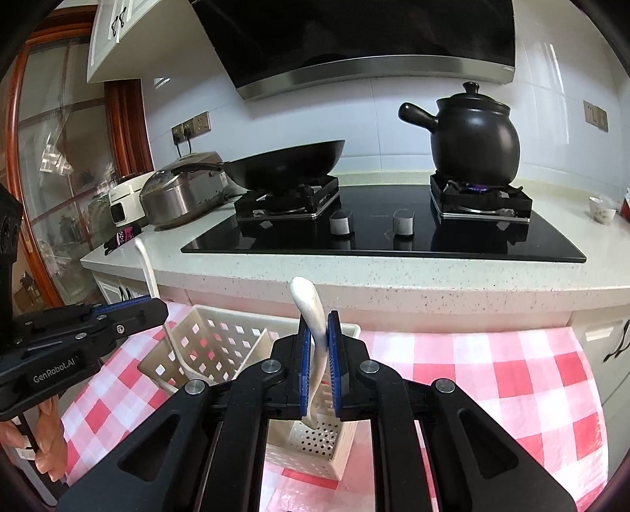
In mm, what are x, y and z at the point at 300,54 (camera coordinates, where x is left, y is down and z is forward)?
(48, -601, 522)

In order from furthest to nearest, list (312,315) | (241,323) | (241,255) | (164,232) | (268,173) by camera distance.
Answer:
(164,232) → (268,173) → (241,255) → (241,323) → (312,315)

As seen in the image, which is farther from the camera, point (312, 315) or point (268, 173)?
point (268, 173)

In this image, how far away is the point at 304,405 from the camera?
6.6 cm

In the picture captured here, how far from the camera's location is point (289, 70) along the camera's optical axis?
57.4 cm

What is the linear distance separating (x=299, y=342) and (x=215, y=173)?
0.821 meters

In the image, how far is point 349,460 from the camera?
0.582 feet

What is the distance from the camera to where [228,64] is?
1.831 ft

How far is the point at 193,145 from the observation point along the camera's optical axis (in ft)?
3.044

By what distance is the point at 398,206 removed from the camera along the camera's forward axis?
0.511 m

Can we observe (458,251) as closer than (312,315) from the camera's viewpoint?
No

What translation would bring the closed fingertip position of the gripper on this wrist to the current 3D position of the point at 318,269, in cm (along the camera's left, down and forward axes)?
(-0.1, -2.4, 20.4)

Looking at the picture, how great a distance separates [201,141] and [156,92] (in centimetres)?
47.9

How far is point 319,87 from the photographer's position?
67.8cm

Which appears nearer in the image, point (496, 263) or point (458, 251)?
point (496, 263)

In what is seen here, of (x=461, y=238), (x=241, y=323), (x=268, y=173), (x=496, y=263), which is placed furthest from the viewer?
(x=268, y=173)

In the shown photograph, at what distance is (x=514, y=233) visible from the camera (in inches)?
12.86

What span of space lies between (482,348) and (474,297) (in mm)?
89

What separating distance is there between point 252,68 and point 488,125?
0.685 metres

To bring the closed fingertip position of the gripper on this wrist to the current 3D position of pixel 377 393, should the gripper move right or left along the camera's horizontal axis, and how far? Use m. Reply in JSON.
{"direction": "right", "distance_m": 0.018}

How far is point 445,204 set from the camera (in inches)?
16.19

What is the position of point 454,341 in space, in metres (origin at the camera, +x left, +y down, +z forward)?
(-0.191, 0.112, 0.283)

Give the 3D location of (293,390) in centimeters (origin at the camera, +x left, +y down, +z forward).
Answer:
(0.7, 4.1, 6.9)

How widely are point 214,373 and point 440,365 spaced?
263 millimetres

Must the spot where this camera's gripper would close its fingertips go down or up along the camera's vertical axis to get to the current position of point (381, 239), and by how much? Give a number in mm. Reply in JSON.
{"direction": "up", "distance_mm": 70}

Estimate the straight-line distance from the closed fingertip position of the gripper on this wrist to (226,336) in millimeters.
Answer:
113

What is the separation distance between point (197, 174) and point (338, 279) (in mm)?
643
